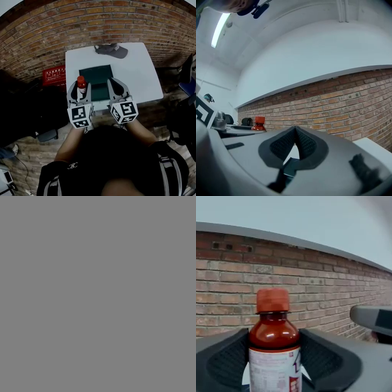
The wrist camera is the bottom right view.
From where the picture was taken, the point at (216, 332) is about 48.7 cm away.
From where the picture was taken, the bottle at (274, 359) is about 7.9 cm away.
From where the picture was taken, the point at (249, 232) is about 47.6 cm away.
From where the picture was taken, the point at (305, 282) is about 77.5 cm away.
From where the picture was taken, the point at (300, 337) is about 9.7 cm away.
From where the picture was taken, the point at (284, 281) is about 68.9 cm away.
